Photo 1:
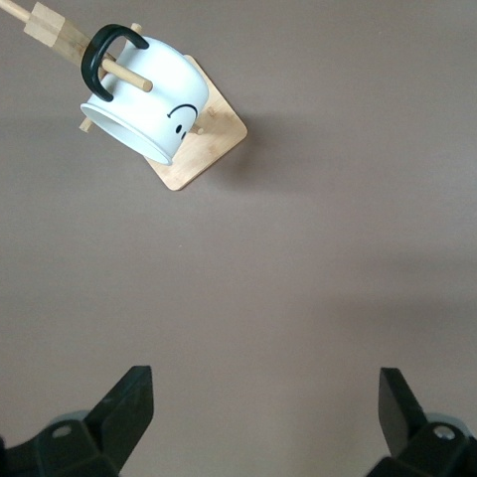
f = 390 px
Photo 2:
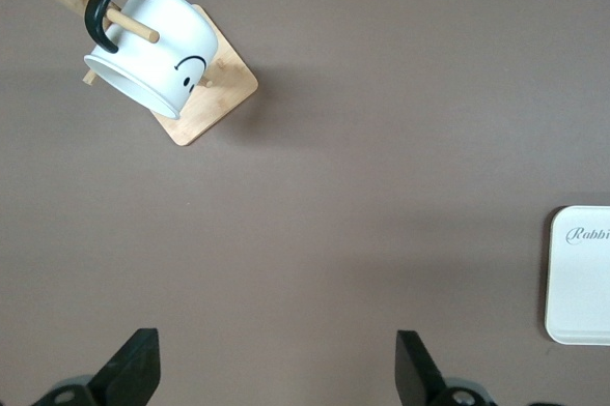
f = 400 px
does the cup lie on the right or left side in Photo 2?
left
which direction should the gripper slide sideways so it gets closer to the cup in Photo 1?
left
